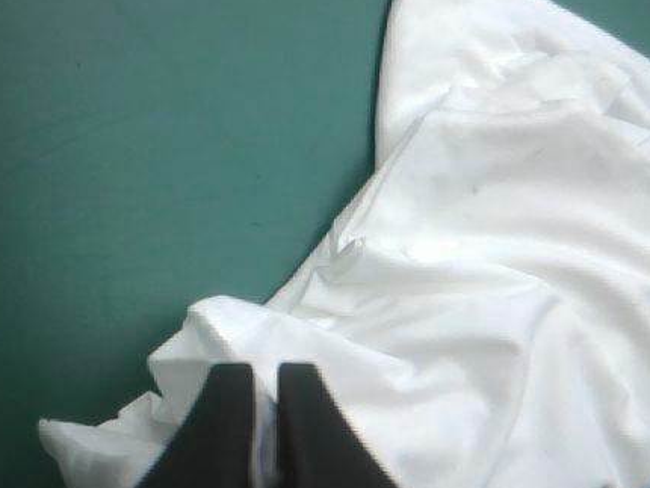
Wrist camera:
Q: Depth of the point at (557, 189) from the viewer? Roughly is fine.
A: ~39 cm
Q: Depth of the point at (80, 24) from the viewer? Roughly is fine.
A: ~35 cm
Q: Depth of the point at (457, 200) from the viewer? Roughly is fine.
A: ~38 cm
